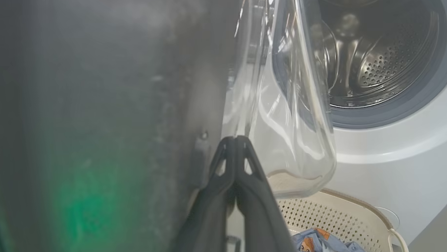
What's the range from the camera to the point at (384,67), in cm?
42.7
What depth would a depth sensor at the camera report for the point at (433,195), in cm?
47.1
Please identify which of the point at (408,81) and the point at (422,195) is nearest the camera.
point at (408,81)
Kindly provide the distance between the point at (384,67) and the point at (408,81). Report lengths in cm.
4.8
Need to know if the point at (446,153) is further from the camera than the point at (347,191).
no
How far is the point at (307,243) from me, looking through this camera, in cm?
52.4
